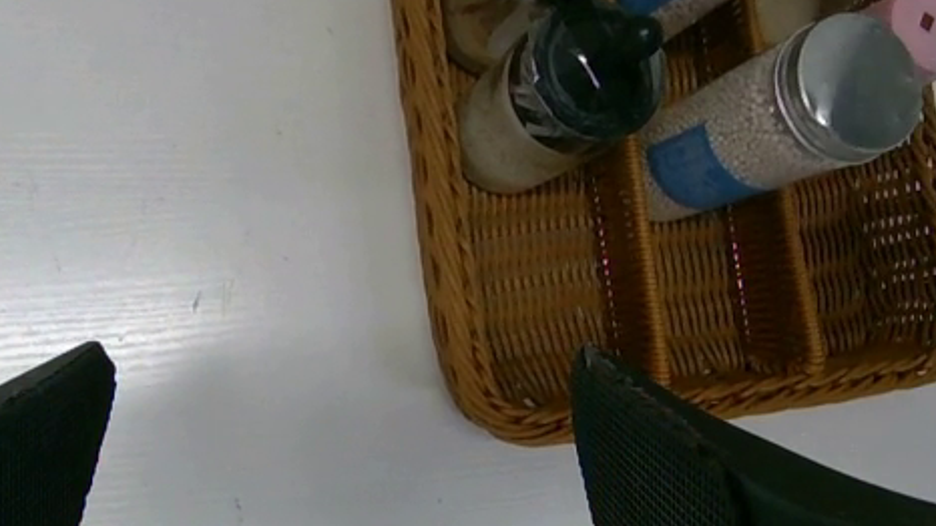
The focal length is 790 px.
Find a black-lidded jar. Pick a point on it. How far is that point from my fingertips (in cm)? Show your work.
Where the fingertips would meet: pixel (335, 354), depth: about 14.9 cm
Black-lidded jar: pixel (575, 89), depth: about 32.0 cm
Ahead = object depth - fingertip depth = 32.0 - 14.9 = 17.1 cm
Right of the fingertips: about 9.1 cm
Down from the fingertips: about -8.9 cm
Distance = sqrt(ahead^2 + right^2 + down^2) = sqrt(17.1^2 + 9.1^2 + (-8.9)^2) = 21.3 cm
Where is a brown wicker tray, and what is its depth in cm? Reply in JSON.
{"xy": [513, 284], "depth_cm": 42.3}
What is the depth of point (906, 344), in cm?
43.4
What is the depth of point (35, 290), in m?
0.377
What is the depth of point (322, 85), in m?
0.420
